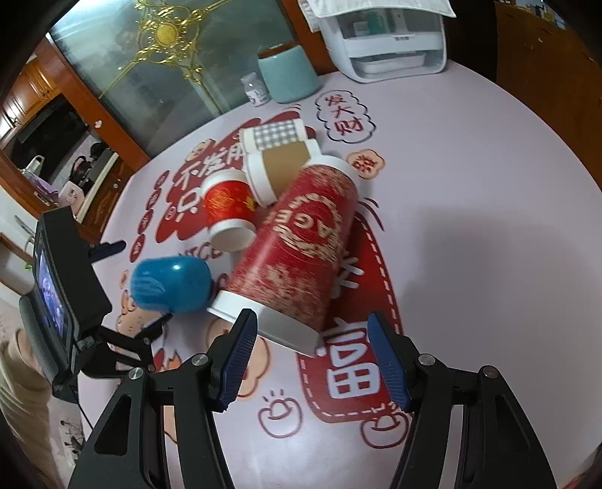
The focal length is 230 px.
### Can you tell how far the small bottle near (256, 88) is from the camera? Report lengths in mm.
437 mm

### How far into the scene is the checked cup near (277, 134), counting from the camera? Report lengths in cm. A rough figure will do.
27 cm

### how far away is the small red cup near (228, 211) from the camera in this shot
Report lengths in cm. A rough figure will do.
23 cm

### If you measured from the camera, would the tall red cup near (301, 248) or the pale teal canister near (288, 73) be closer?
the tall red cup

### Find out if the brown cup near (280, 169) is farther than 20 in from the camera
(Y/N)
N

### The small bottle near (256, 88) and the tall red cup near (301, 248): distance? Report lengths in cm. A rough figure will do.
51 cm

